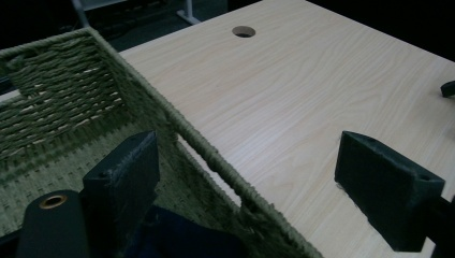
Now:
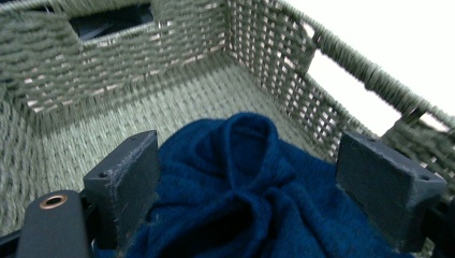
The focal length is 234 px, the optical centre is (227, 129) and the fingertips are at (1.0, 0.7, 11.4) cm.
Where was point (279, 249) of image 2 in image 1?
out of view
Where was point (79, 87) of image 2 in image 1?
out of view
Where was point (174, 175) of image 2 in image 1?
out of view
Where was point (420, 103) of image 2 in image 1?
[246, 190]
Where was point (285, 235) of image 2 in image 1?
out of view
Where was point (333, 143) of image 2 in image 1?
[215, 208]
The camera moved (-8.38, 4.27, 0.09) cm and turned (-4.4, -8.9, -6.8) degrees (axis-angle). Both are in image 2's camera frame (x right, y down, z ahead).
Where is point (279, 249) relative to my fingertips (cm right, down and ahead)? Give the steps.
In image 1: out of view, so can't triangulate
Depth by eye: about 14.5 cm
Right of the camera = (x - centre x) * depth / focal length = (279 - 227) * 14.5 / 234 = 3.2 cm
Down from the camera = (y - centre y) * depth / focal length = (249 - 129) * 14.5 / 234 = 7.4 cm
Offset = (right, down, depth) - fingertips = (3.2, 7.4, 14.5) - (1.0, 0.7, 11.4) = (2.2, 6.7, 3.1) cm
If I closed now, would that point be between the fingertips? no
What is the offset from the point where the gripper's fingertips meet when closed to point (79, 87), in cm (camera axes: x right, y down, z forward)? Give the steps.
In image 1: out of view, so can't triangulate
Depth by eye: about 27.0 cm
Right of the camera = (x - centre x) * depth / focal length = (79 - 227) * 27.0 / 234 = -17.1 cm
Down from the camera = (y - centre y) * depth / focal length = (87 - 129) * 27.0 / 234 = -4.8 cm
Offset = (right, down, depth) - fingertips = (-17.1, -4.8, 27.0) - (1.0, 0.7, 11.4) = (-18.1, -5.5, 15.6) cm
If I closed now, would that point be between the fingertips? no
